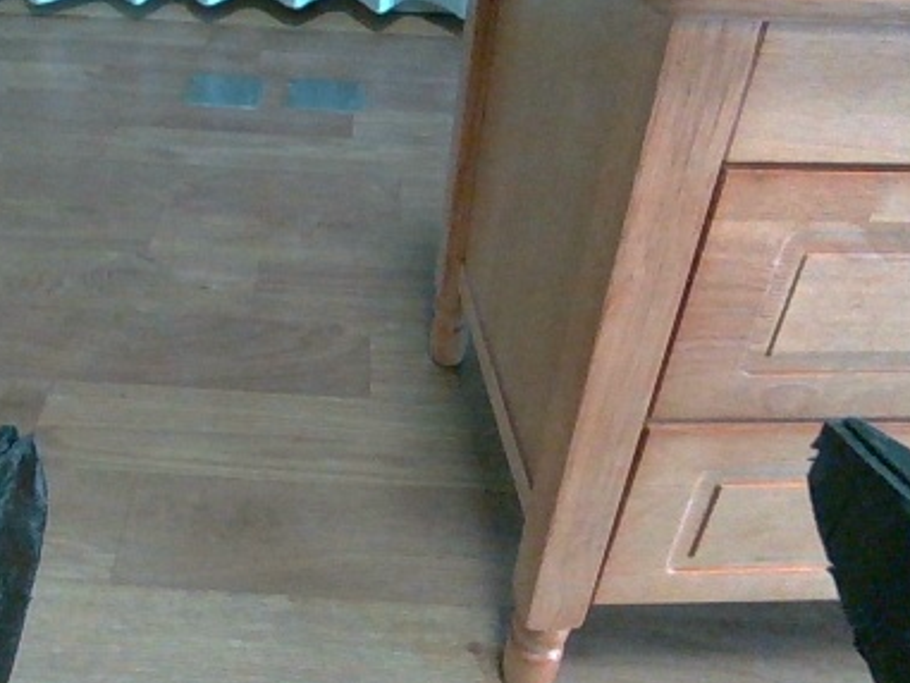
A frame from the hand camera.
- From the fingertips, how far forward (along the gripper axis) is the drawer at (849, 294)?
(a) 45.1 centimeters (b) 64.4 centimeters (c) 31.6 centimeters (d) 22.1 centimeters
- (c)
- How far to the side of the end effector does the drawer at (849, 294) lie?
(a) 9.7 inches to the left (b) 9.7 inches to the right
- (b)
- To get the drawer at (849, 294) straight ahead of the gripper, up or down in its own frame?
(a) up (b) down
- (b)
